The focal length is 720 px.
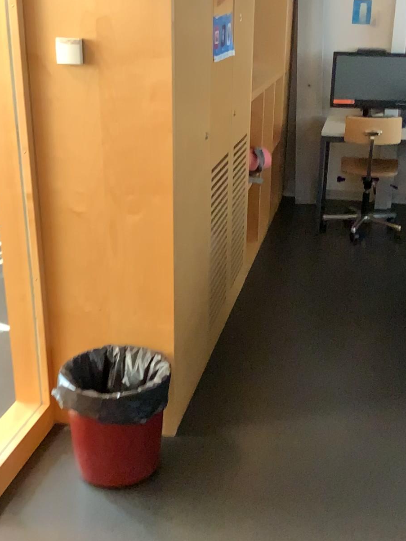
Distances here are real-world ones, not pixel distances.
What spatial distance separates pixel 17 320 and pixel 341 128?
9.74ft

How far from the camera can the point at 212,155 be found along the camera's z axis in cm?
289

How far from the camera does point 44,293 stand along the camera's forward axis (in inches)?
101

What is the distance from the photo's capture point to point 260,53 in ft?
13.3

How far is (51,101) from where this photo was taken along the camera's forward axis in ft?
7.63

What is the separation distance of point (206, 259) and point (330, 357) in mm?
845

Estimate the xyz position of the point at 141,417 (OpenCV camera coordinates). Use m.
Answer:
(-0.19, 0.47, 2.29)

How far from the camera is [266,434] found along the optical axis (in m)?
2.76

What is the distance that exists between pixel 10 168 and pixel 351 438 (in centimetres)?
159

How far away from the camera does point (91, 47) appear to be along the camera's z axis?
223cm

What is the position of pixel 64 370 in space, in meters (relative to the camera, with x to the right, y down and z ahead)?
(-0.49, 0.36, 2.59)

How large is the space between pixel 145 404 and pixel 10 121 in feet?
3.32

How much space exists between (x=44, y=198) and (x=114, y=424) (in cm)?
79

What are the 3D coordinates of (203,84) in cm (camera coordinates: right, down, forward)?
(0, -68, 263)

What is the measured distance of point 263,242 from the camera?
491 centimetres

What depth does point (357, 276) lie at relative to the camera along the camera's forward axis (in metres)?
4.46

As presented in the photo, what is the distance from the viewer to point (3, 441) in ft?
8.38

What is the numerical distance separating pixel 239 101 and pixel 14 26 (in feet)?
5.12
